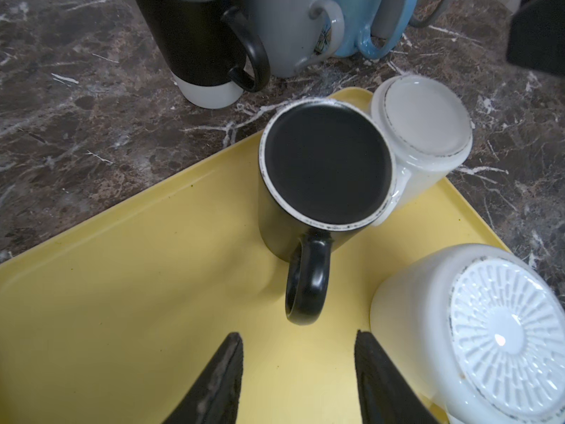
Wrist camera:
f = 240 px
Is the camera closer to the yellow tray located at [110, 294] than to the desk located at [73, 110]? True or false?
True
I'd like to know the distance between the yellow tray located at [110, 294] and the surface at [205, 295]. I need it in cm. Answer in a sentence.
Between the yellow tray located at [110, 294] and the surface at [205, 295], the distance is 6.8 cm.
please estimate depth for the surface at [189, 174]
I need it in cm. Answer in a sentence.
In this image, the depth of the surface at [189, 174] is roughly 21.5 cm.
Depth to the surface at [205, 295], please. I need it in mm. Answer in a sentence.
From the lens, the surface at [205, 295] is about 193 mm away.
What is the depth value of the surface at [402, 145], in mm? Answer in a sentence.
Measured from the camera, the surface at [402, 145] is 158 mm away.
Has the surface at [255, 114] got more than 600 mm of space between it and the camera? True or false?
False
